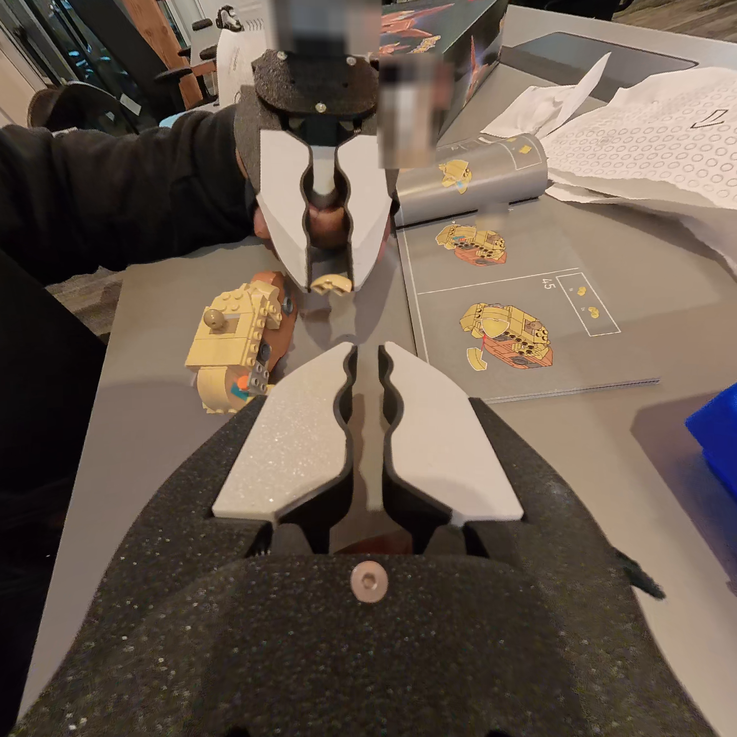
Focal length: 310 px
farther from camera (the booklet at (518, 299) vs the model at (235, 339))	the booklet
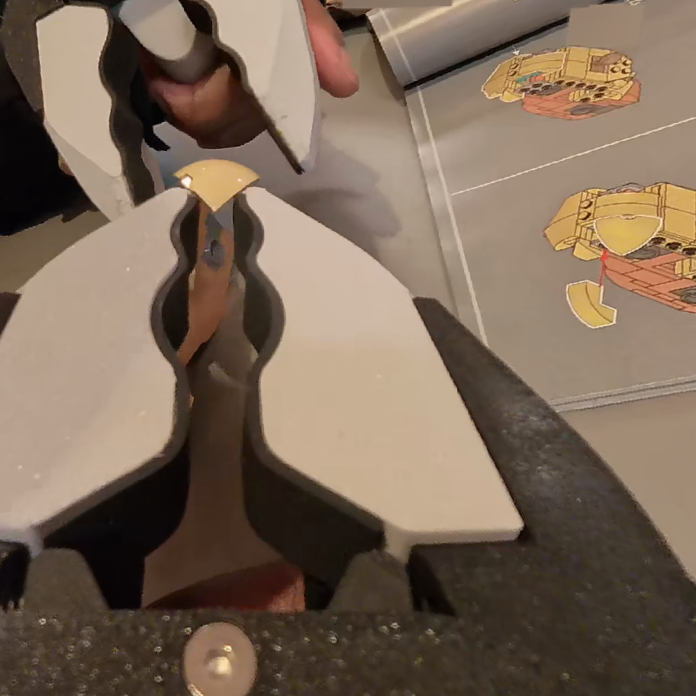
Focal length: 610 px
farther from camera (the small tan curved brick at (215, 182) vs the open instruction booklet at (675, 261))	the open instruction booklet
